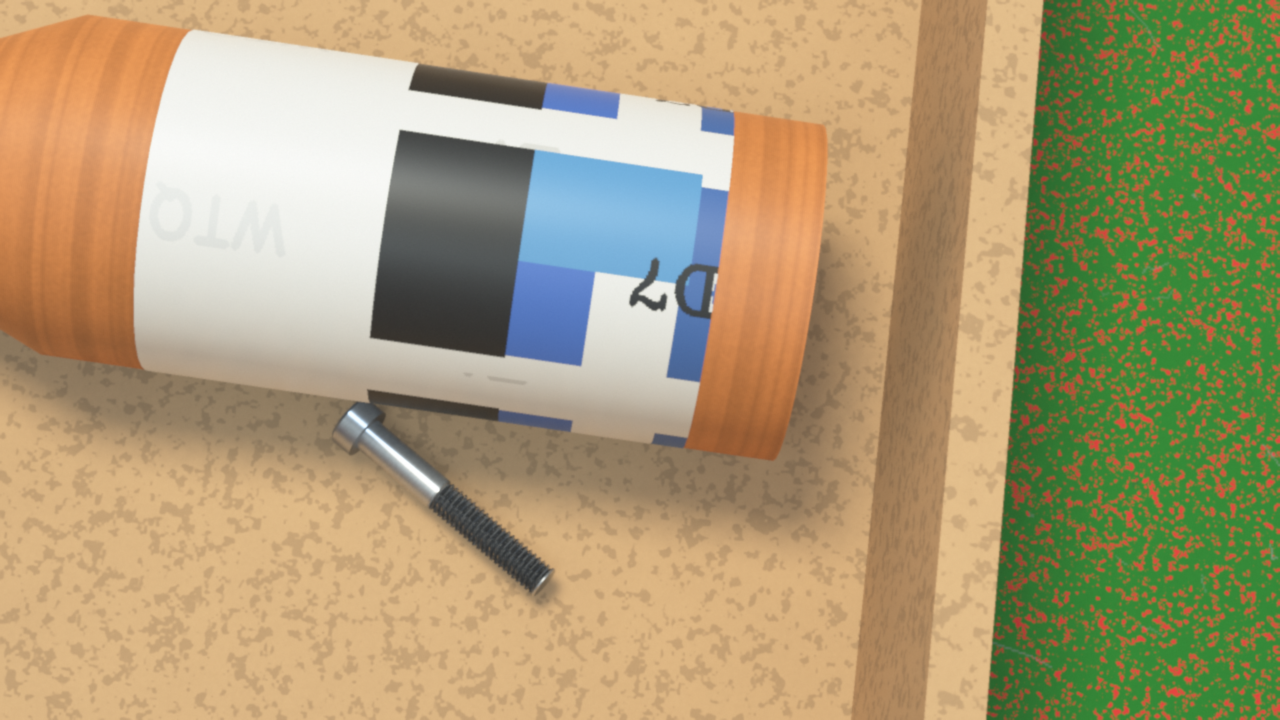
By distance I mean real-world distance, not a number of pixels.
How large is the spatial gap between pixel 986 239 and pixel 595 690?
104 millimetres

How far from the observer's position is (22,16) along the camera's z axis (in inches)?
17.50

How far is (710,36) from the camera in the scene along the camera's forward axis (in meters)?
0.454

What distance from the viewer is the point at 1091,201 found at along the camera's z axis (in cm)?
45.2

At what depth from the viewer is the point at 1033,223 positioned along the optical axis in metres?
0.450

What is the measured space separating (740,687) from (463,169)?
3.96 inches

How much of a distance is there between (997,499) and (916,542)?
0.022 m

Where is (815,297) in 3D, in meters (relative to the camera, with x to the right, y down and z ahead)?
(0.031, -0.011, 0.439)

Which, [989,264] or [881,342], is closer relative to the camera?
[989,264]

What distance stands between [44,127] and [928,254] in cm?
14.1

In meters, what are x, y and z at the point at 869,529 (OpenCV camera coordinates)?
(0.039, 0.029, 0.425)

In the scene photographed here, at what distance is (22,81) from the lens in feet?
1.255

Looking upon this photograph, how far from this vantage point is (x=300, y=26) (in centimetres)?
44.8

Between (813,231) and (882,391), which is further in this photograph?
(882,391)

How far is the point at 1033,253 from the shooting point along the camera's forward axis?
1.470 feet

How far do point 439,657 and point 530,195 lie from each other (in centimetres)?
8.3

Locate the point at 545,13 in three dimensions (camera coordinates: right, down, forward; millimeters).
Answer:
(-17, -63, 453)

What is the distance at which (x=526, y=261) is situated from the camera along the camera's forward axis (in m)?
0.379

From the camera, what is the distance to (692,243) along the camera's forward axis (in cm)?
38.0

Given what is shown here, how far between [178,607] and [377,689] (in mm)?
36
